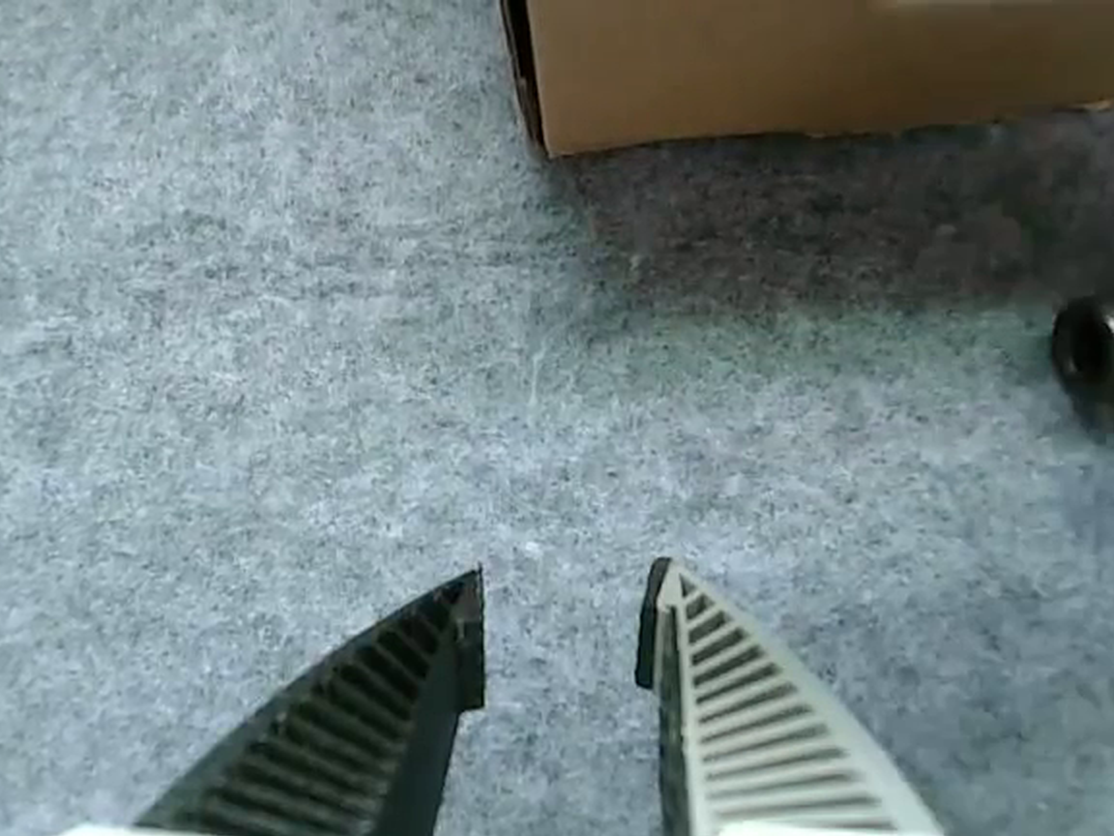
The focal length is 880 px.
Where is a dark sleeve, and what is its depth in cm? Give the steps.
Position in the image: (1105, 357)
Edges: (1097, 297), (1097, 428)
Size in pixels = 428 - 297 = 131 px
Actual size ~ 2.1 cm
Distance from the camera = focal length * actual size / size in pixels = 880 * 2.1 / 131 = 14.1 cm
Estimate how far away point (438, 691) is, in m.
0.11
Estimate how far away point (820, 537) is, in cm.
14.5
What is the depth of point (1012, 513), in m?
0.14
